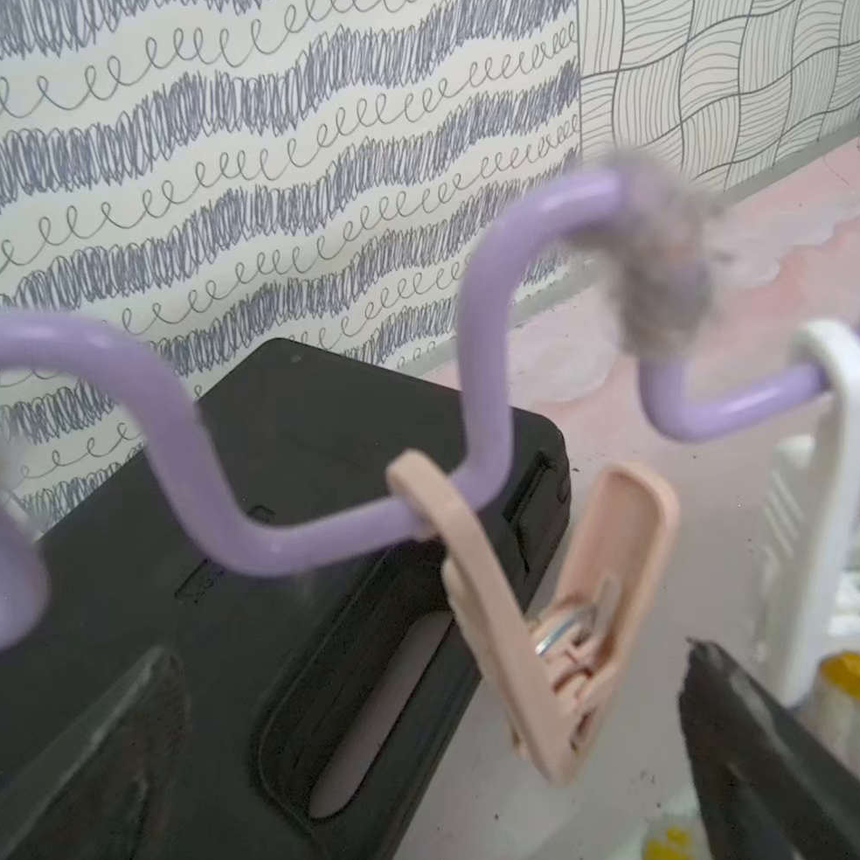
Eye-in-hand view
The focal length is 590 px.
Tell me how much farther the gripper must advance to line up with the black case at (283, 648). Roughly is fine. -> 3 in or so.
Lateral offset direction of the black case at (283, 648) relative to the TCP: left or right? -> Left, no doubt.
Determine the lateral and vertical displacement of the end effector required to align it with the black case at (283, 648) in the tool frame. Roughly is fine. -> Shift 2 in left and 3 in down.
